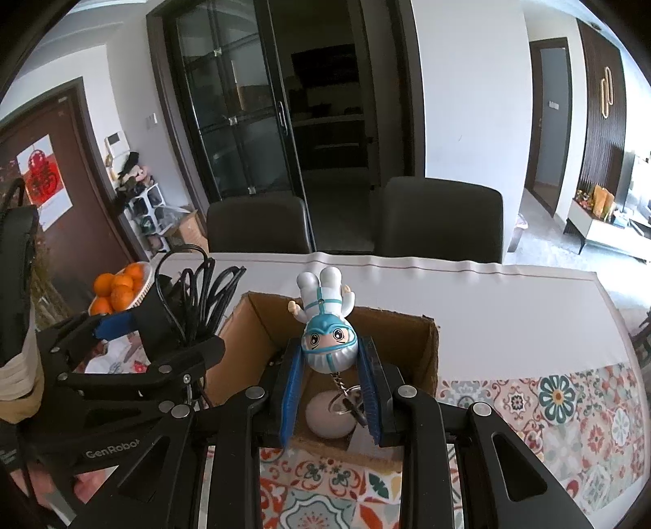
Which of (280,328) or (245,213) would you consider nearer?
(280,328)

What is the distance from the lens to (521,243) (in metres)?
1.645

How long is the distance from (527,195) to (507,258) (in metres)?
1.674

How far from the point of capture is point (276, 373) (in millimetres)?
93

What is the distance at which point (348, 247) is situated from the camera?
1811 millimetres

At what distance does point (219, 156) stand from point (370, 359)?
176.4 cm

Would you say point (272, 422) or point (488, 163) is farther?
point (488, 163)

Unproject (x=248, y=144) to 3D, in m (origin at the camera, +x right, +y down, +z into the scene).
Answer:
(-0.504, -0.846, 1.341)

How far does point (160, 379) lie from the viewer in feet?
0.286

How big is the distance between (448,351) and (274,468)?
0.320m

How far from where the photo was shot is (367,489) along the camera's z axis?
23.1 centimetres

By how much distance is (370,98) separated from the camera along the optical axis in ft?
3.727

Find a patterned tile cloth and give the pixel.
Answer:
(570, 407)

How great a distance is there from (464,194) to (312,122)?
2756 millimetres

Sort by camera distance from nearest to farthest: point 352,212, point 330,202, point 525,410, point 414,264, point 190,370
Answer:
1. point 190,370
2. point 525,410
3. point 414,264
4. point 352,212
5. point 330,202

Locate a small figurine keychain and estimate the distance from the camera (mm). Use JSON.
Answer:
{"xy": [328, 326], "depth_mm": 107}

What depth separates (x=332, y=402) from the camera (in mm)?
298

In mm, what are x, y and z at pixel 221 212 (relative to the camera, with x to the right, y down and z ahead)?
(-326, -206, 693)

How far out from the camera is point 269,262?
0.610 metres
